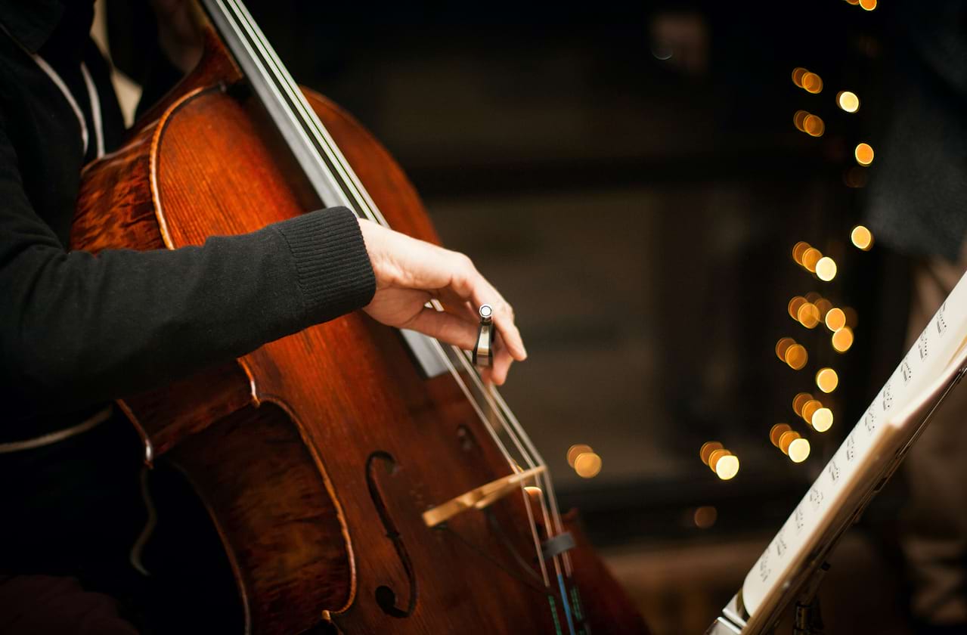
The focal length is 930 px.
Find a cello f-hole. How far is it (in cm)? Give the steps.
Pixel: (391, 534)
Edge pixels: (377, 450), (402, 617)
Size in pixels = sqrt((402 - 377)^2 + (617 - 450)^2) = 169 px
Real size ≈ 14.9 cm
Distance = focal length * real size / size in pixels = 930 * 14.9 / 169 = 82.0 cm
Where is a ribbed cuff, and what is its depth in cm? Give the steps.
Pixel: (330, 262)
Edge pixels: (314, 212), (345, 312)
Size in pixels = sqrt((345 - 314)^2 + (312 - 212)^2) = 105 px
Real size ≈ 8.5 cm
Distance = focal length * real size / size in pixels = 930 * 8.5 / 105 = 75.3 cm
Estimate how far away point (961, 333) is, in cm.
61.9
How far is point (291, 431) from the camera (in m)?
0.82
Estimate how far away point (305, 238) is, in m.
0.74
